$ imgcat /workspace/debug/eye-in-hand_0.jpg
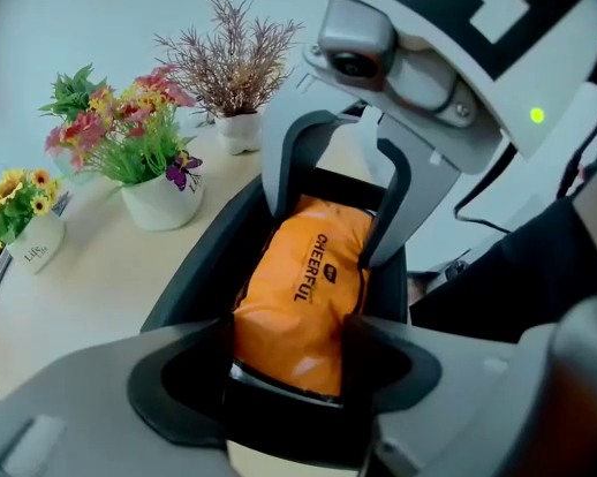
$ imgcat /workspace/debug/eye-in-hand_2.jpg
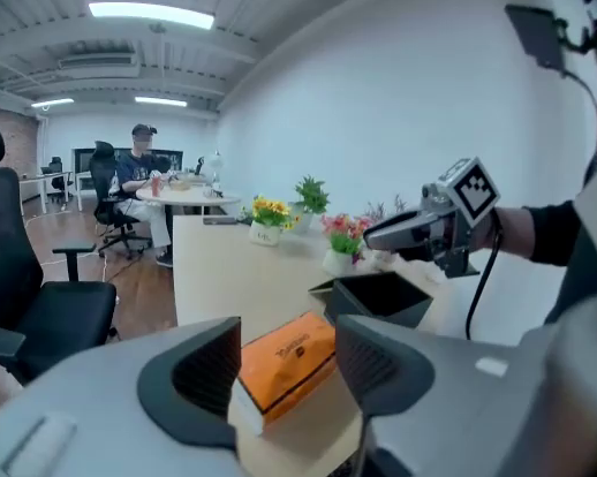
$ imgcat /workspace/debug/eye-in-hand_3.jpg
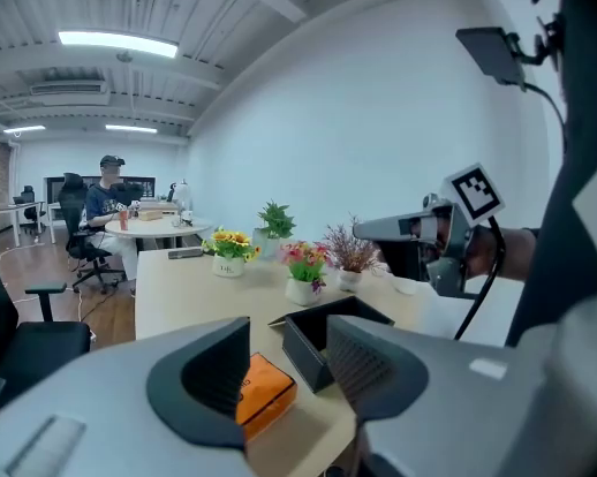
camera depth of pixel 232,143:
215.1 cm
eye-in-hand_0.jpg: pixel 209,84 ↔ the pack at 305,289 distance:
33.7 cm
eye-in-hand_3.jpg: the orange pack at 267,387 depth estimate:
18.8 cm
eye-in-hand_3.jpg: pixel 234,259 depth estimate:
61.6 cm
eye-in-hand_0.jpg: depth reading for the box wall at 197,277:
8.7 cm
